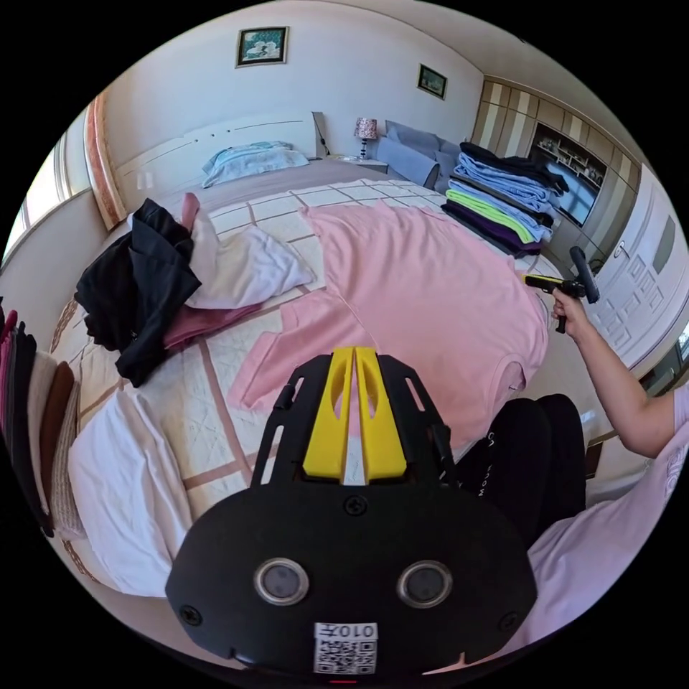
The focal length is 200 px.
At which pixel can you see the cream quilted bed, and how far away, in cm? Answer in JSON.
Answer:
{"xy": [208, 402], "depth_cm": 19.3}

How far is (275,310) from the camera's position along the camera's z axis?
0.27 m

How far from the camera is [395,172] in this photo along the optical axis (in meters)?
1.44

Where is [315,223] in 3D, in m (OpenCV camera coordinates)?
(-0.076, -0.312, 0.434)

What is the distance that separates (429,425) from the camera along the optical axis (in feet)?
0.24

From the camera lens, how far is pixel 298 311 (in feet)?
0.88

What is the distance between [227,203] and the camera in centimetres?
57.3

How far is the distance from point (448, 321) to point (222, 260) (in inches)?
14.51

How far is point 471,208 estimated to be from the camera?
1.596 feet

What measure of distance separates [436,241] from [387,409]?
1.627ft

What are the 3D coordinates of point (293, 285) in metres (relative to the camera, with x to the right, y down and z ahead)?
(-0.081, -0.100, 0.291)

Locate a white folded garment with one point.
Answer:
(122, 495)

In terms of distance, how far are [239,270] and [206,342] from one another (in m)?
0.12

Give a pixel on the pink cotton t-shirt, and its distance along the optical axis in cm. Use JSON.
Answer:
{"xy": [430, 287], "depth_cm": 31.8}

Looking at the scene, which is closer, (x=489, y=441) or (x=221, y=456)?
(x=221, y=456)

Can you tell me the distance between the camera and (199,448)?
0.539 feet

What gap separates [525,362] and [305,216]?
600 millimetres

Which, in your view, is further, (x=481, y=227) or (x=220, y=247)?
(x=481, y=227)

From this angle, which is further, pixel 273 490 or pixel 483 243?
pixel 483 243

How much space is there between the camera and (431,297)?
30.4 cm
